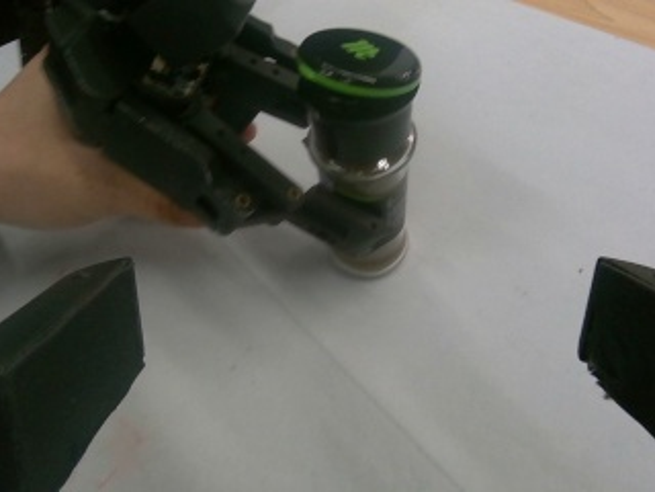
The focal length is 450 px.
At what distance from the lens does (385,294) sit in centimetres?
21.9

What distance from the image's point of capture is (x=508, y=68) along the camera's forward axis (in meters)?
0.306

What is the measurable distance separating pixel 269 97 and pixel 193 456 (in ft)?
0.505

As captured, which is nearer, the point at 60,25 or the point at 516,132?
the point at 60,25

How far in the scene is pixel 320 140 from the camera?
0.157m

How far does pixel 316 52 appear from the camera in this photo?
0.140m

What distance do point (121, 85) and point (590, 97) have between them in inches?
10.85

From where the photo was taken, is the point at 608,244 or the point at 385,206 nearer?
the point at 385,206

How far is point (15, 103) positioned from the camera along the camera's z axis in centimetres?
16.9

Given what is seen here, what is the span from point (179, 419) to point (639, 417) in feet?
0.567

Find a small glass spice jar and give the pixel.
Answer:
[361,132]

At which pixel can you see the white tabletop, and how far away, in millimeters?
[518, 206], 241 millimeters

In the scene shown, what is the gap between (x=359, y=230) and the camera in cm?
17.6

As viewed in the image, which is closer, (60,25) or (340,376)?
(60,25)

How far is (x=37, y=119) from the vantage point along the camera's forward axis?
0.168 metres

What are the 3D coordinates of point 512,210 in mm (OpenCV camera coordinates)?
(99, -19, 240)

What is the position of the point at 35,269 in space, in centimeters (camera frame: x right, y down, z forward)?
(-16.6, 1.3, 24.8)

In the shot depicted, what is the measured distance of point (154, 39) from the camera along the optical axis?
0.128m
